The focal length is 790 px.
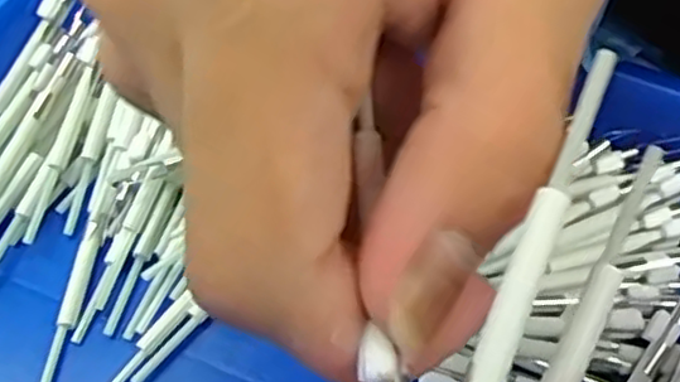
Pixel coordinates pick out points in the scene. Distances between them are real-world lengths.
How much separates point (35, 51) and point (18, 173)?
0.130 ft

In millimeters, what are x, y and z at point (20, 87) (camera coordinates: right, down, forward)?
(-94, -30, 239)

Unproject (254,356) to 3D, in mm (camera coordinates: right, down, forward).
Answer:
(-22, 43, 204)

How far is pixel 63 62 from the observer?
0.241 meters

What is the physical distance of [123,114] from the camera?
0.779ft

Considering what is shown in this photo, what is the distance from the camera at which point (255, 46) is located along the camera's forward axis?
0.328 feet

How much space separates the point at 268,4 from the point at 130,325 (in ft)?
0.438

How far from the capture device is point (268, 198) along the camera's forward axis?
0.324 ft

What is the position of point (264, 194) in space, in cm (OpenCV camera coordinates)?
(-0.9, 0.1, 9.9)

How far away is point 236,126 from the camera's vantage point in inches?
3.94

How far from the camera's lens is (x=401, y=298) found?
0.333ft

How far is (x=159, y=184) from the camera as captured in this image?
219mm

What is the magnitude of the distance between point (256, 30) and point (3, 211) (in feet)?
0.510

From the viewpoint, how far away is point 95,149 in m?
0.234

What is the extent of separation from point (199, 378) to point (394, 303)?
116 millimetres

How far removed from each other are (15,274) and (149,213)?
4.2cm

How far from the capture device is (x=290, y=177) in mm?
100
